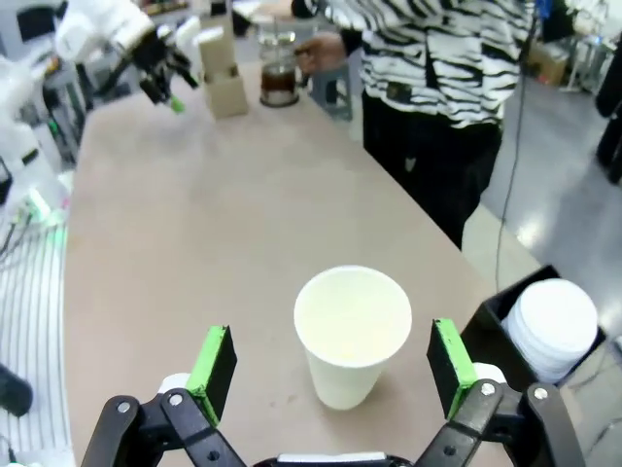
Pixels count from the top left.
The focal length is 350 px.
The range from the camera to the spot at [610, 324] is 1270 mm.
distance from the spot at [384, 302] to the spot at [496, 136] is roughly 497 mm
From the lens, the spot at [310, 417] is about 353 mm away.
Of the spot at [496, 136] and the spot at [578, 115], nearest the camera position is the spot at [496, 136].
